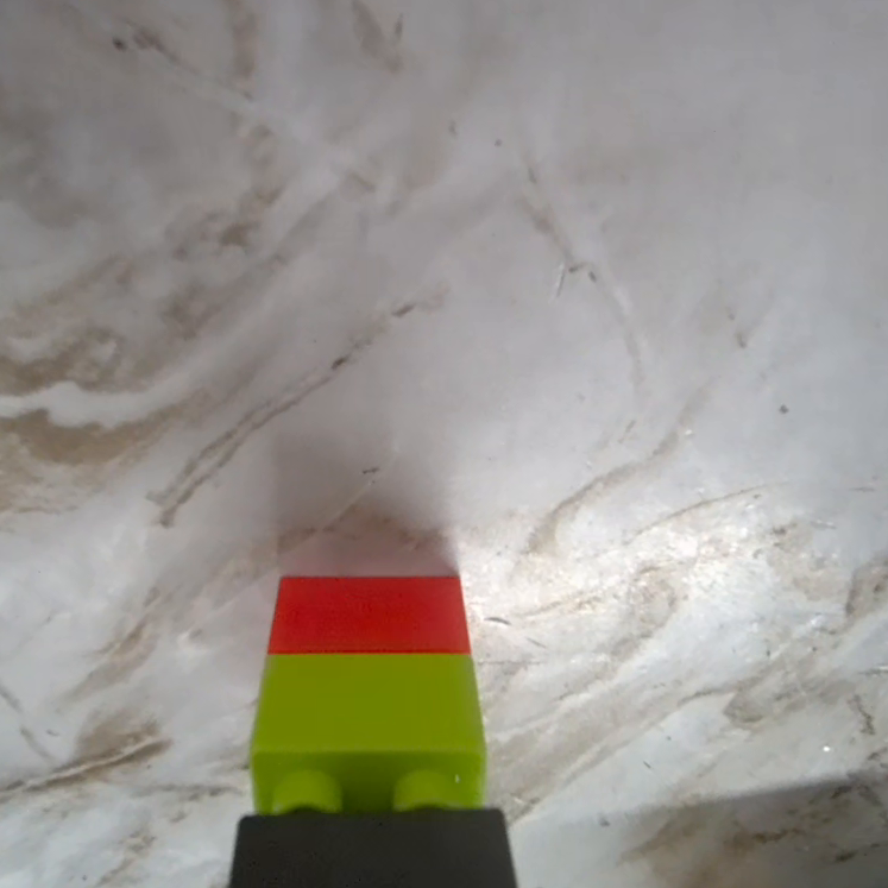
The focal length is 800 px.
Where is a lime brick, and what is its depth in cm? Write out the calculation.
Pixel: (371, 725)
Edge pixels: (253, 734), (483, 734)
Apparent size = 483 − 253 = 230 px
Physical size ≈ 3.1 cm
Depth = focal length × physical size / apparent size = 800 × 3.1 / 230 = 10.8 cm
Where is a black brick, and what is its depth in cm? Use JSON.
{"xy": [371, 880], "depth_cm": 9.1}
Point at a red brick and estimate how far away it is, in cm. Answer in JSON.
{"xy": [371, 612], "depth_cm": 13.1}
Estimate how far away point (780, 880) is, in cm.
17.5
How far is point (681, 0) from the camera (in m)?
0.101
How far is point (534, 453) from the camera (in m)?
0.129
